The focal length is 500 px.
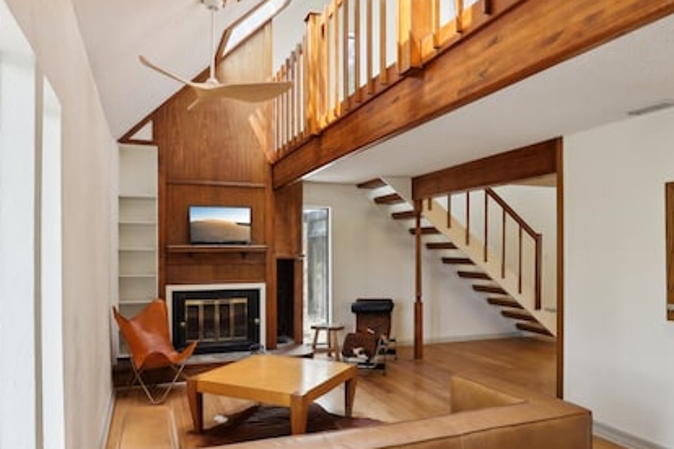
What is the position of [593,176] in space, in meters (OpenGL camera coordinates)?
(1.99, 0.37, -4.01)

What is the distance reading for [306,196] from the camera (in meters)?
7.02

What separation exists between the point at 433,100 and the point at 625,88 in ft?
3.60

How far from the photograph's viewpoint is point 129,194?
19.0 feet

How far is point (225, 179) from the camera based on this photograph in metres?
6.20

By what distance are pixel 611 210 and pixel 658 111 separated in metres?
0.77

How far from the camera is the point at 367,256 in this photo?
7239mm

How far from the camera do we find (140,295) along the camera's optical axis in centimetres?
575

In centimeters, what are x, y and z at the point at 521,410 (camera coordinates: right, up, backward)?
(86, -88, -235)

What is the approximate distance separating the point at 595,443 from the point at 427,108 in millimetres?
2831

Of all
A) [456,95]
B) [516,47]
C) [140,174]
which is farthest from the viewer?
[140,174]

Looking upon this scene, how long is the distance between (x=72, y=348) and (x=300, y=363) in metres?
2.16

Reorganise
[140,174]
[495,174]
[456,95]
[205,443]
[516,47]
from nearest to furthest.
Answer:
[516,47] < [456,95] < [205,443] < [495,174] < [140,174]

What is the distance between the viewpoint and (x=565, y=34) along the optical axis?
6.44ft

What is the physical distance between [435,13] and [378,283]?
4910mm

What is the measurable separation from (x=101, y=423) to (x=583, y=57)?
151 inches

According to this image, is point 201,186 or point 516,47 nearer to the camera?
point 516,47

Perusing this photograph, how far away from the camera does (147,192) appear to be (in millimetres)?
5834

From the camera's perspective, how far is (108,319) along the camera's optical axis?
180 inches

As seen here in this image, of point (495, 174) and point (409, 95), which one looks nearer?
point (409, 95)

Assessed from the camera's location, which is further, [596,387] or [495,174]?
[495,174]

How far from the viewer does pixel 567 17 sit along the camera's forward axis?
196 cm

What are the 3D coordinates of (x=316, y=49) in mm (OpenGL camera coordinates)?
(-195, 1568, -4572)
